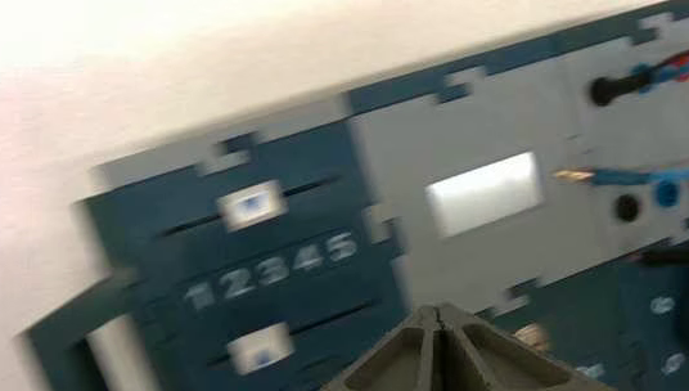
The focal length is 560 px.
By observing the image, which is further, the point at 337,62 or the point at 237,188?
the point at 337,62

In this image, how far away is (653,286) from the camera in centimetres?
26.4

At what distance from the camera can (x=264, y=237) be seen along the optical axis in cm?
23.5

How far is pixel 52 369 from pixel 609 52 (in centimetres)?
27.7

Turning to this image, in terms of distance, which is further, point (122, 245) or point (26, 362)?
point (26, 362)

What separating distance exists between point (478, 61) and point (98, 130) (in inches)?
7.83

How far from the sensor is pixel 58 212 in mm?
306

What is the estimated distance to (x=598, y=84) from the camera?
251 millimetres

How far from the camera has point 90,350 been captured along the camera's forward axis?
9.47 inches

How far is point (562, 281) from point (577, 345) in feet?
0.112

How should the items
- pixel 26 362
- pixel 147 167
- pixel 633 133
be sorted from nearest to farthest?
pixel 147 167 → pixel 633 133 → pixel 26 362

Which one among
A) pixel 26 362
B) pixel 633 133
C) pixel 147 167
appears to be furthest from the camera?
pixel 26 362

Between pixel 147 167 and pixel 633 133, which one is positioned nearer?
pixel 147 167

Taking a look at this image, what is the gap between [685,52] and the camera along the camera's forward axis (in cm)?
25.5

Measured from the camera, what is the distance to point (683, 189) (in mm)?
263

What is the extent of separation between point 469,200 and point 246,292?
0.105m

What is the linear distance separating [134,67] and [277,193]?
5.05 inches

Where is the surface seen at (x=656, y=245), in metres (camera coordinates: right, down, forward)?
(0.156, 0.025, 0.263)

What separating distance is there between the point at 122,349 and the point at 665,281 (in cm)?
28.9

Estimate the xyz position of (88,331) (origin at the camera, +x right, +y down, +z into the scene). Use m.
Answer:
(-0.101, 0.054, 0.228)

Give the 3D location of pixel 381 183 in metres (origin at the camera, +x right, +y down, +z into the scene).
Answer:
(0.017, -0.005, 0.242)

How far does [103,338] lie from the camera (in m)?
0.310

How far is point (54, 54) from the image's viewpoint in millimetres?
303
